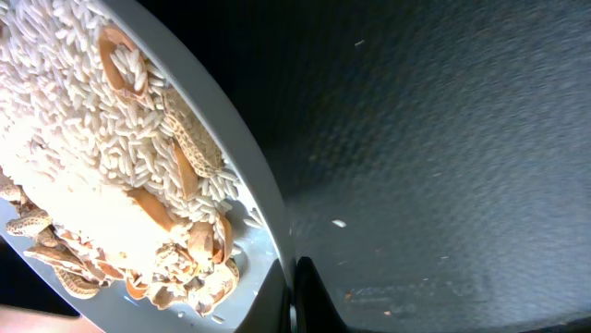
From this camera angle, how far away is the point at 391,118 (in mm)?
122

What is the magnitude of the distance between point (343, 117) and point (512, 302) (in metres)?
0.147

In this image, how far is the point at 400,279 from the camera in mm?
178

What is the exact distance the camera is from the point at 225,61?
12.4 centimetres

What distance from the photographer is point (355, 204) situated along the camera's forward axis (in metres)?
0.153

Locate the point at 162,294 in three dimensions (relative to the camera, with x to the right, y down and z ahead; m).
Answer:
(-0.066, 0.063, 0.147)

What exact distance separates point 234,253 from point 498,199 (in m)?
0.117

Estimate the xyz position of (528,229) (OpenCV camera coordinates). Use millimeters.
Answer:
(108, 29, 137)

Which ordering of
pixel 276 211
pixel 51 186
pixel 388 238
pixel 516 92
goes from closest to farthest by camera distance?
pixel 276 211, pixel 516 92, pixel 51 186, pixel 388 238

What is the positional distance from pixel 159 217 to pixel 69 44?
0.066 meters

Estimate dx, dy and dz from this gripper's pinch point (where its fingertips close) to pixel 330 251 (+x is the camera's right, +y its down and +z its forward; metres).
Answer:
(0.021, 0.016, 0.083)

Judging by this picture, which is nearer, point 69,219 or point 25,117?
point 25,117

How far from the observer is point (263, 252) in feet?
0.385

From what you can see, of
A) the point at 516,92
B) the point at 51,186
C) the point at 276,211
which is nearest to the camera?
the point at 276,211

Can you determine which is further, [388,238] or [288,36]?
[388,238]

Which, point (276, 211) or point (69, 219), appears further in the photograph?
point (69, 219)

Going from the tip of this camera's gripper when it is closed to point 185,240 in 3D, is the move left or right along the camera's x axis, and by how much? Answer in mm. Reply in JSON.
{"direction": "left", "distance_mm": 44}

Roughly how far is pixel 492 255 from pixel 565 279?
38 mm

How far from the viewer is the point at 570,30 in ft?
0.303

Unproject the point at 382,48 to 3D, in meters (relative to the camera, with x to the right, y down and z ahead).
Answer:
(0.031, -0.043, 0.107)

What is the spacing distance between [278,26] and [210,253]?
3.65 inches

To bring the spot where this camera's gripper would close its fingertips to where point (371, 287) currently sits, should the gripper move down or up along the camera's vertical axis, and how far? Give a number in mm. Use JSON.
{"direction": "down", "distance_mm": 42}

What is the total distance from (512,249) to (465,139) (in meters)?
0.069

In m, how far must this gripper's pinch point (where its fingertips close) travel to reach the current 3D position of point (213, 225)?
0.040

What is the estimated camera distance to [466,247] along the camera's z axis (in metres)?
0.152

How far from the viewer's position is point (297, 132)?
0.136 metres

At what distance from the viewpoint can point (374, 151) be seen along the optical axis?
0.435ft
